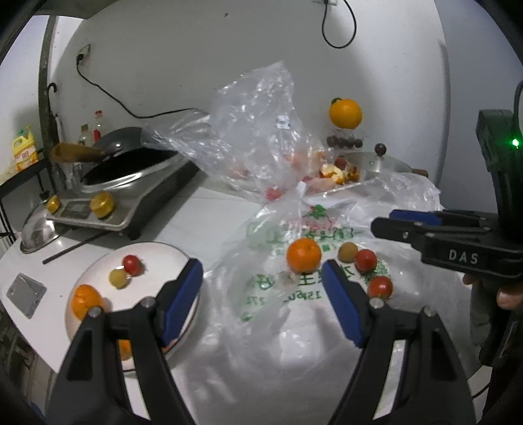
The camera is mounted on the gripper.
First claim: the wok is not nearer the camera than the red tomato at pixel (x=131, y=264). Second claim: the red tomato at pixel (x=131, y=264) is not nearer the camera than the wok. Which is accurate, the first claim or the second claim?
The first claim
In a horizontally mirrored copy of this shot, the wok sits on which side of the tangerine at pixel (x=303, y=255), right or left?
Right
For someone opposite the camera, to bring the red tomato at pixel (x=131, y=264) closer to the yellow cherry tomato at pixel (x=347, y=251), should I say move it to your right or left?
Left
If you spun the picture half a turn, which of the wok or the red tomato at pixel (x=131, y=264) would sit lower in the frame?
The wok
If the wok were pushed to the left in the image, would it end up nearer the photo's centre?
No
